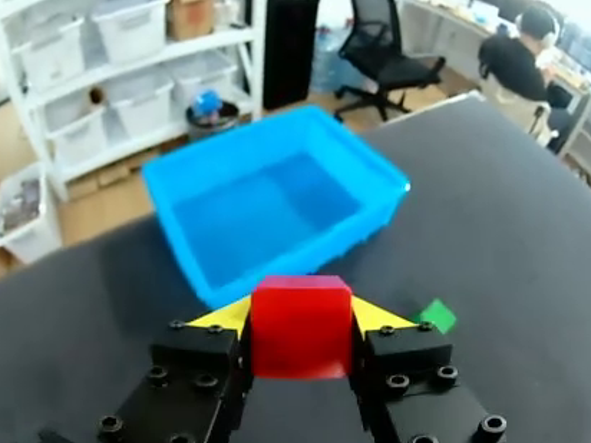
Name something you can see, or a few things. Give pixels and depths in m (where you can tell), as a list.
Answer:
- blue plastic box [276, 202]: 0.355 m
- green cube [436, 316]
- red cube [300, 326]: 0.093 m

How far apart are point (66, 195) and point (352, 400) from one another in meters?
1.54

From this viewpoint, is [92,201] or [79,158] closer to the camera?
[79,158]

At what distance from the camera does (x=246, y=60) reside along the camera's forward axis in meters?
1.38

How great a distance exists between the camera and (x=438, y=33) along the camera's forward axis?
245.4 cm

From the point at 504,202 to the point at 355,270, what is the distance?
290 millimetres

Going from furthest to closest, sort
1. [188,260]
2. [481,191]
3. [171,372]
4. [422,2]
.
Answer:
[422,2], [481,191], [188,260], [171,372]

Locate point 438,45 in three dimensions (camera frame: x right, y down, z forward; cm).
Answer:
(151.5, -181.6, 253.0)

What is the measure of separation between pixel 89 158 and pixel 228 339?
57.67 inches

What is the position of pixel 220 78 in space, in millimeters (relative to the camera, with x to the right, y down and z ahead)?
(-365, -675, 1297)

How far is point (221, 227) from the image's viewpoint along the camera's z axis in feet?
1.07

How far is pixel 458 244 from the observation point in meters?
0.34

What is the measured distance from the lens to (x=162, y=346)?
0.241ft

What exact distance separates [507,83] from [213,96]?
4.711ft

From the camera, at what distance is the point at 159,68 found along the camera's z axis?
4.099 feet

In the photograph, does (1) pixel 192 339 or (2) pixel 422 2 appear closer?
(1) pixel 192 339

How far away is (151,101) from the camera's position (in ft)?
3.79

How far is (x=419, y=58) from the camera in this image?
4.204 ft
